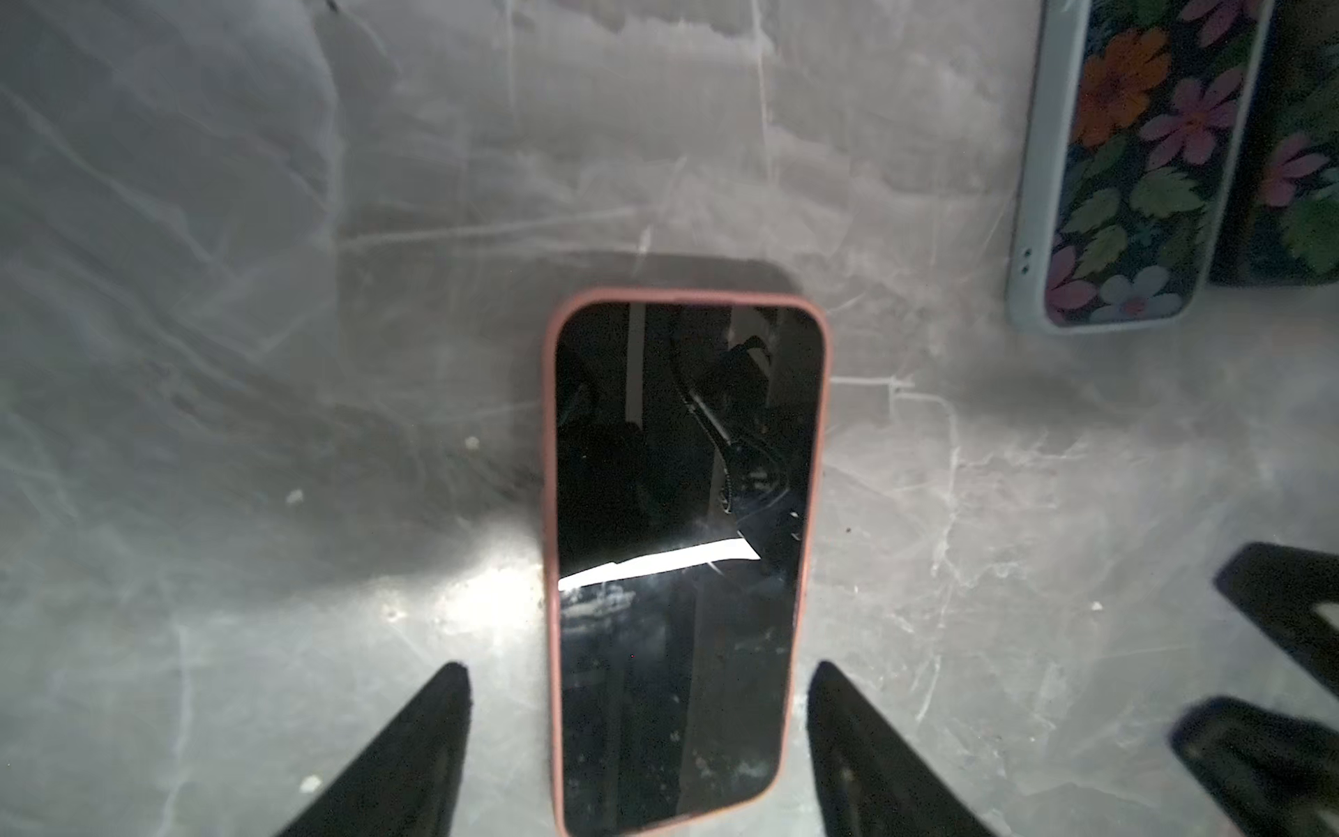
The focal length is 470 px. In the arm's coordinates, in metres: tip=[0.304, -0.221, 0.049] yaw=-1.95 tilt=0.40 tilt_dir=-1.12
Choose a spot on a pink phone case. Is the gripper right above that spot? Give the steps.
Pink phone case: pixel (548, 508)
Spot straight below the gripper: (604, 604)
Error right in the image: about -0.014 m
Error up in the image: about 0.027 m
Image right, in the arm's axes = (cos(yaw), sin(yaw)) = (cos(-1.95), sin(-1.95)) = (-0.370, -0.929)
Image up, in the arm's axes = (-sin(yaw), cos(yaw)) = (0.929, -0.370)
Move = error right * image right + error up * image up = -0.014 * (-0.370, -0.929) + 0.027 * (0.929, -0.370) = (0.030, 0.003) m
Target = tip + move = (0.304, -0.221) + (0.030, 0.003) = (0.334, -0.218) m
Distance to move = sqrt(0.030^2 + 0.003^2) = 0.030 m
Lined up (within 0.02 m)? 0.030 >= 0.02, so no
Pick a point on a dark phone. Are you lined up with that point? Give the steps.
Dark phone: pixel (681, 543)
Spot straight below the gripper: (604, 604)
Error right in the image: about 0.021 m
Error up in the image: about 0.014 m
Image right, in the arm's axes = (cos(yaw), sin(yaw)) = (cos(-1.95), sin(-1.95)) = (-0.370, -0.929)
Image up, in the arm's axes = (-sin(yaw), cos(yaw)) = (0.929, -0.370)
Move = error right * image right + error up * image up = 0.021 * (-0.370, -0.929) + 0.014 * (0.929, -0.370) = (0.005, -0.025) m
Target = tip + move = (0.304, -0.221) + (0.005, -0.025) = (0.309, -0.246) m
Distance to move = sqrt(0.005^2 + (-0.025)^2) = 0.025 m
Lined up (within 0.02 m)? 0.025 >= 0.02, so no
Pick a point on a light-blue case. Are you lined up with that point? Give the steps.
Light-blue case: pixel (1116, 159)
Spot straight below the gripper: (604, 604)
Error right in the image: about 0.150 m
Error up in the image: about 0.113 m
Image right, in the arm's axes = (cos(yaw), sin(yaw)) = (cos(-1.95), sin(-1.95)) = (-0.370, -0.929)
Image up, in the arm's axes = (-sin(yaw), cos(yaw)) = (0.929, -0.370)
Move = error right * image right + error up * image up = 0.150 * (-0.370, -0.929) + 0.113 * (0.929, -0.370) = (0.049, -0.181) m
Target = tip + move = (0.304, -0.221) + (0.049, -0.181) = (0.353, -0.402) m
Distance to move = sqrt(0.049^2 + (-0.181)^2) = 0.188 m
Lined up (within 0.02 m)? 0.188 >= 0.02, so no
